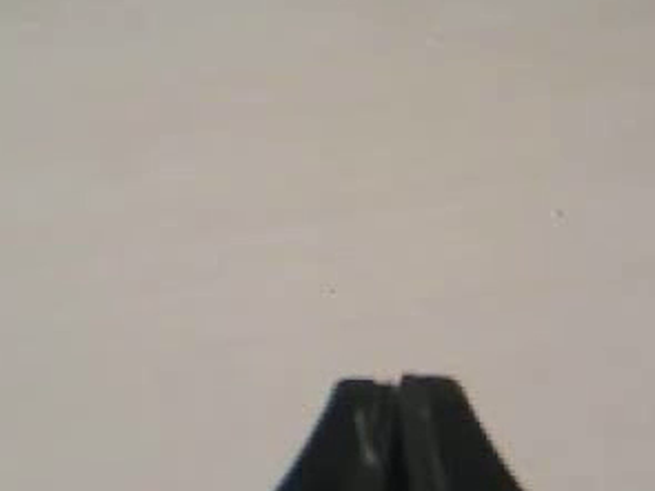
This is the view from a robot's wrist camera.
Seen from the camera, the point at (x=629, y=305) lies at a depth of 38.7 cm.
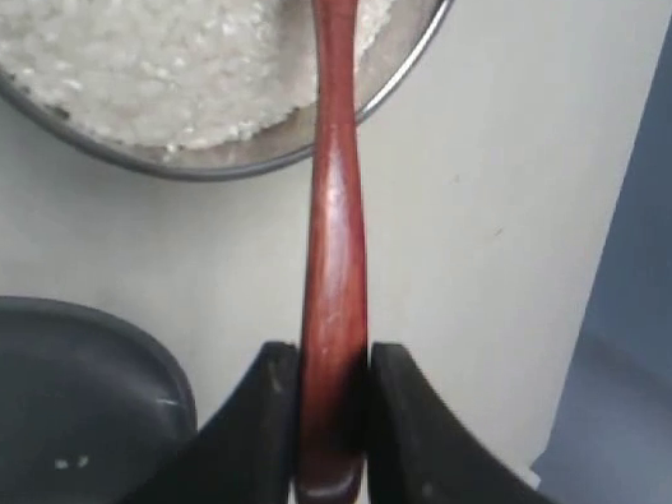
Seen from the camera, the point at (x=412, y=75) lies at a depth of 27.4 cm.
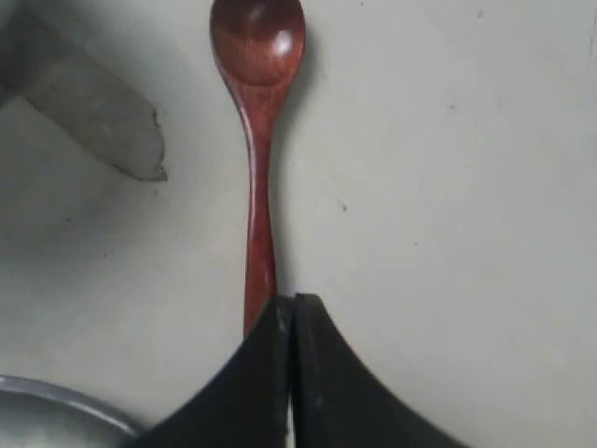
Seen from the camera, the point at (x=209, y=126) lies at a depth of 19.1 cm.
